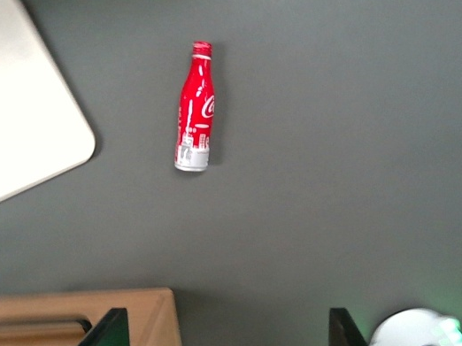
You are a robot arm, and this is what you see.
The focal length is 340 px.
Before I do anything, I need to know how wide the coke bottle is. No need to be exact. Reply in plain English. Around 5 cm, I'd say.
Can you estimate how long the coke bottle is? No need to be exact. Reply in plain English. About 18 cm, I think.
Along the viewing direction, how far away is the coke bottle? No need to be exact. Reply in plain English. Its depth is about 48 cm.
